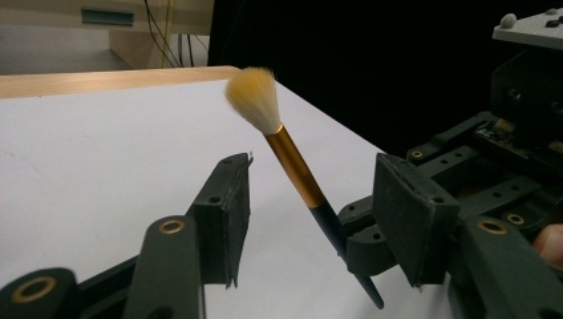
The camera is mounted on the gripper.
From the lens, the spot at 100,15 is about 123cm away.
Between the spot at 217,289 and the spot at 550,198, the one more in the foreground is the spot at 550,198.
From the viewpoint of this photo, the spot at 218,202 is 7cm away.
